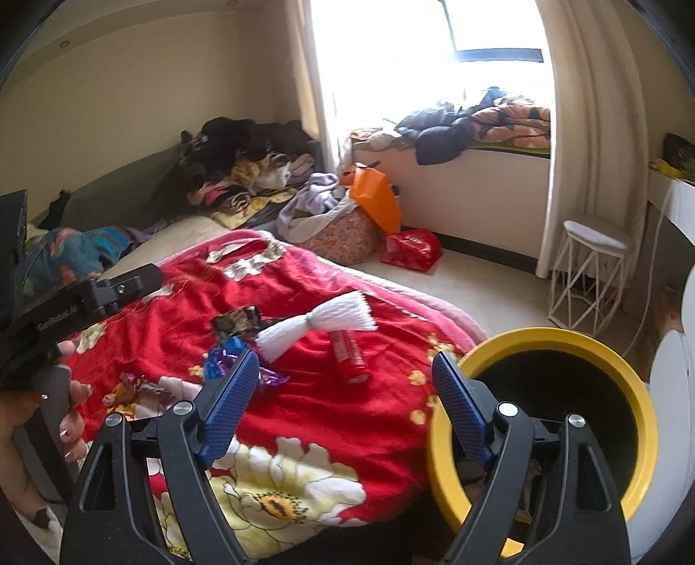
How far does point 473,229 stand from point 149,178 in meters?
2.372

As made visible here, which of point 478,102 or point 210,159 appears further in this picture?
point 210,159

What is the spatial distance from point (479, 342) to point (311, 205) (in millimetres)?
1333

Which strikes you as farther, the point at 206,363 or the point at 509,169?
the point at 509,169

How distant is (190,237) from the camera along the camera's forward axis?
3.515ft

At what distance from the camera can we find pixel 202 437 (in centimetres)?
6.5

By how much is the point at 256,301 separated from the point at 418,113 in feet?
5.173

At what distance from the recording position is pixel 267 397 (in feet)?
0.870

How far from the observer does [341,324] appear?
0.291 m

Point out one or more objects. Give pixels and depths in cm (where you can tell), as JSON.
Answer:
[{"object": "red bag", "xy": [411, 252], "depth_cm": 147.3}, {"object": "red tube", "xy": [349, 356], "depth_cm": 27.5}, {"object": "dark snack packet", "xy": [236, 321], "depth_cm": 33.2}, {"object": "white wire stool", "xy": [590, 270]}, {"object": "white foam net", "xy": [316, 326]}, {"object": "yellow-rimmed black bin", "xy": [560, 343], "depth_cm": 23.6}]

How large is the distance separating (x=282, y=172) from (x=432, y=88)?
4.598ft

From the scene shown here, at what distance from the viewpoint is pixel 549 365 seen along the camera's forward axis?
24.7 centimetres

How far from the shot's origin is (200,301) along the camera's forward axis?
44.5cm

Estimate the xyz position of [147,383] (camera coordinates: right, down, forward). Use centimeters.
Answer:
(-25.9, 12.8, 25.8)

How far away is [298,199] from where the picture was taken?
1533mm

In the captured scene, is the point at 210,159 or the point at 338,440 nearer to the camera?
the point at 338,440

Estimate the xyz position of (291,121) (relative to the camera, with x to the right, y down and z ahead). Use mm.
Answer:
(-456, -1376, 1894)

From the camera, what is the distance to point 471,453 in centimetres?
6.7
